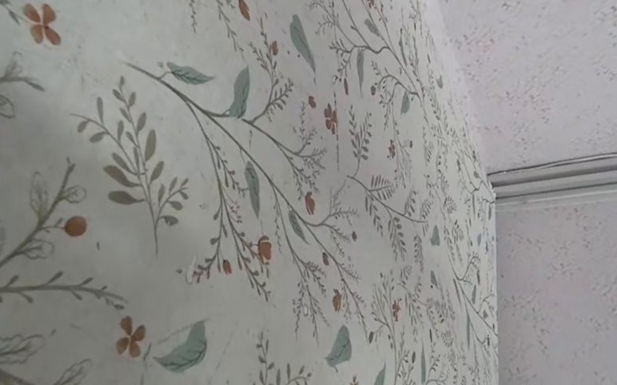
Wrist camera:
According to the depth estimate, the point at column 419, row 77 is 502 mm from the camera.
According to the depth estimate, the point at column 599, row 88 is 669 mm from the camera.
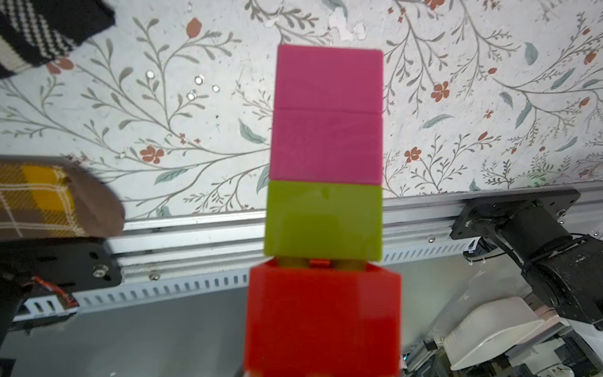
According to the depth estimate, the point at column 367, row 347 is 65 mm from the camera.
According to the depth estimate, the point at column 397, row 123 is 255 mm from the camera.
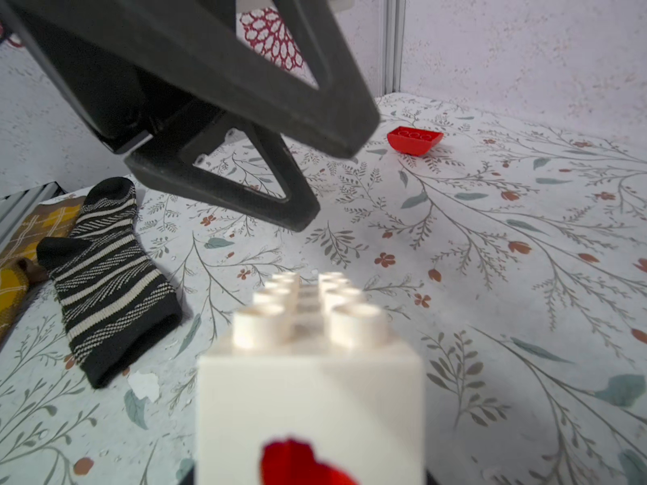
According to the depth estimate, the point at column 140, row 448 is 148 mm from the camera.
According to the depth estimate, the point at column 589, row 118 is 385 mm from the camera.
